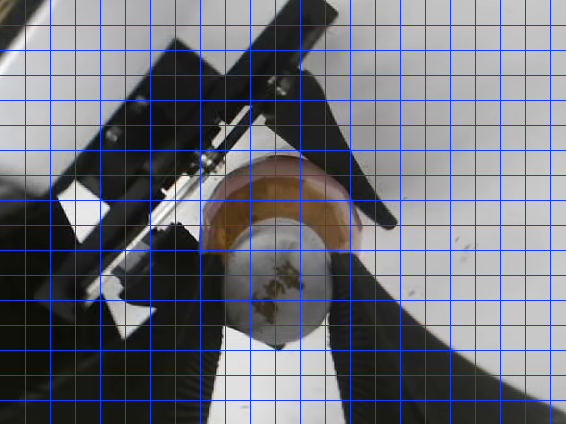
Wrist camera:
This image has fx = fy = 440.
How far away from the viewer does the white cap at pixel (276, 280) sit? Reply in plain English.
The camera is separated from the white cap at pixel (276, 280) by 10.5 cm.

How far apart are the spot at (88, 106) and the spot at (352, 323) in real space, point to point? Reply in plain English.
The distance separating the spot at (88, 106) and the spot at (352, 323) is roughly 6.7 cm.

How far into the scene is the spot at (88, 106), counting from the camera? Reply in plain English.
Relative to the camera, the spot at (88, 106) sits at a depth of 8.5 cm.

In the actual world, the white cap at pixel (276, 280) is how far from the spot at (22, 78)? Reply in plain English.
Straight-line distance, the white cap at pixel (276, 280) to the spot at (22, 78): 6.5 cm.

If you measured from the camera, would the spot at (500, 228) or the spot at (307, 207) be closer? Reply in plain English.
Of the spot at (500, 228) and the spot at (307, 207), nearest the camera position is the spot at (307, 207).

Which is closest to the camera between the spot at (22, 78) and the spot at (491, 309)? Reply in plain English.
In the comparison between the spot at (22, 78) and the spot at (491, 309), the closer to the camera is the spot at (22, 78).

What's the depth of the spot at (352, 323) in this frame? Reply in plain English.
Relative to the camera, the spot at (352, 323) sits at a depth of 9.3 cm.

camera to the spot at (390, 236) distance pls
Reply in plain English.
The range from the camera to the spot at (390, 236) is 32.9 cm.

